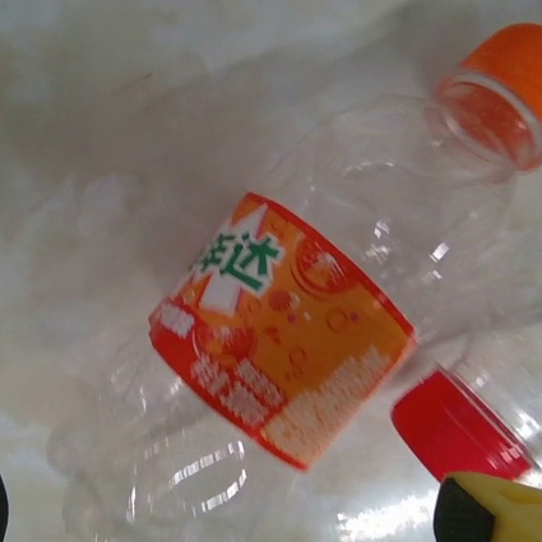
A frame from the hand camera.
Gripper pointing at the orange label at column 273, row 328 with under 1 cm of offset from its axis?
no
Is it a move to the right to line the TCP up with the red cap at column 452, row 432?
yes
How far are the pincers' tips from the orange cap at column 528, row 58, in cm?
I'd put it at 11.3 cm.
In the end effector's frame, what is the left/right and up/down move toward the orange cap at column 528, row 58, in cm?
It's 6.7 cm right and 7.4 cm up.
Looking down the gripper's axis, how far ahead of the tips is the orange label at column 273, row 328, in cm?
Still 2.0 cm.
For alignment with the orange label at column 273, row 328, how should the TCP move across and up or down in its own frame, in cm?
You'd move 1.1 cm right and 2.4 cm up.
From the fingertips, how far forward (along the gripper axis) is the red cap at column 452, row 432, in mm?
21 mm along the approach axis.
